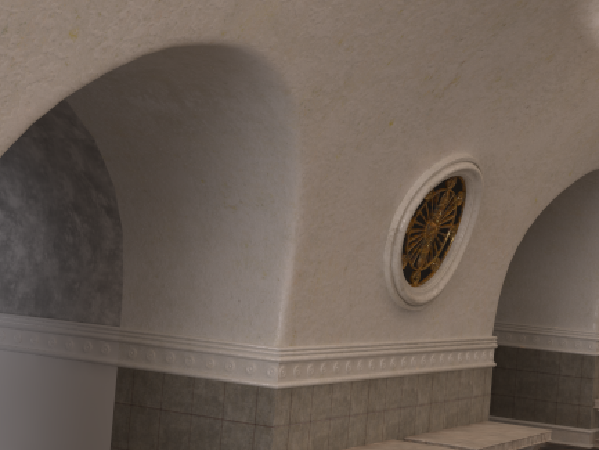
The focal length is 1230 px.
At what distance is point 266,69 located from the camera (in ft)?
21.9

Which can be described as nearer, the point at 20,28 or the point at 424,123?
the point at 20,28

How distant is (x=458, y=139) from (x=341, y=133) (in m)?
1.47

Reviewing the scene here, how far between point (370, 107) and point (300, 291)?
49.3 inches

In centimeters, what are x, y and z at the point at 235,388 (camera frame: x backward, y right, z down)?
(-789, -40, 104)

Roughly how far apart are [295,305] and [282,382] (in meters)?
0.49

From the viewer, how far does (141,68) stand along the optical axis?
714 centimetres

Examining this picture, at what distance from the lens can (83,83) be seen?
5.70 meters

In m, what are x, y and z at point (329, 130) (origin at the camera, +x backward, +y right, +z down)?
(-7.41, 0.19, -0.57)

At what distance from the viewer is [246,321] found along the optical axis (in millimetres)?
7883

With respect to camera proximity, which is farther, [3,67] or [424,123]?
[424,123]

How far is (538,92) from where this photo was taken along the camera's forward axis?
355 inches

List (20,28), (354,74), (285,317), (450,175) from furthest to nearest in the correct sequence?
1. (450,175)
2. (285,317)
3. (354,74)
4. (20,28)

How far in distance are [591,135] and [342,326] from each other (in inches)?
131

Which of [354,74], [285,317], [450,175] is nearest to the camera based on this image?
[354,74]

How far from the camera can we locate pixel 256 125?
23.9 feet

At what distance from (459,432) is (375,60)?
3.62 meters

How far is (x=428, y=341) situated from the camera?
9406 mm

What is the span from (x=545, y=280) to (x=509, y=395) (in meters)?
1.33

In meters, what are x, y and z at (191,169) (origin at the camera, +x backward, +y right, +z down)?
(-7.85, -0.67, -0.35)

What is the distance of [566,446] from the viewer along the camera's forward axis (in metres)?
12.7

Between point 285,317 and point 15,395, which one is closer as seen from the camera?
point 285,317

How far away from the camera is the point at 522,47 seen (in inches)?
324
